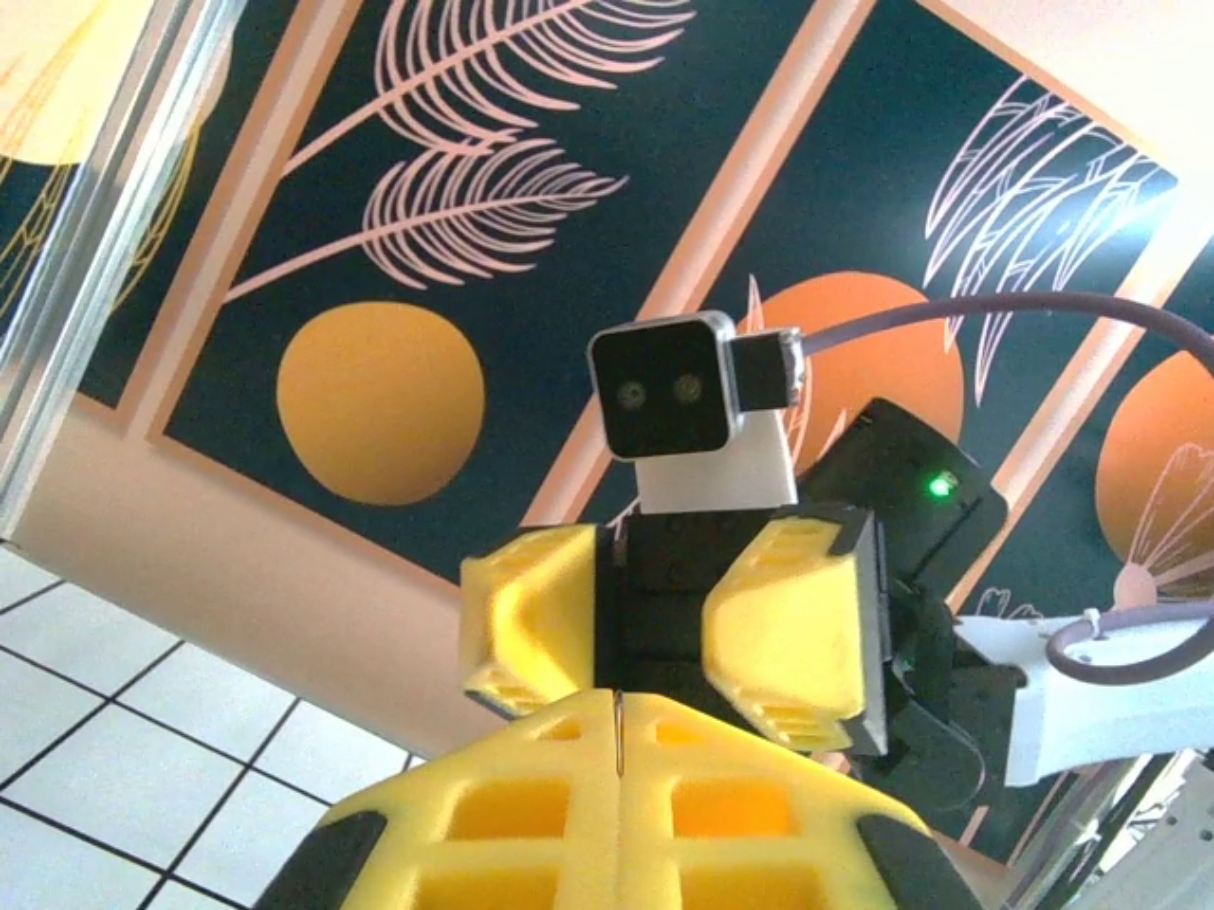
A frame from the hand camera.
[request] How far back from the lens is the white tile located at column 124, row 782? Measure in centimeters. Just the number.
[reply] 44.4
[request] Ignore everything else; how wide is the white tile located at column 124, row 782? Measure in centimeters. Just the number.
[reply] 9.4
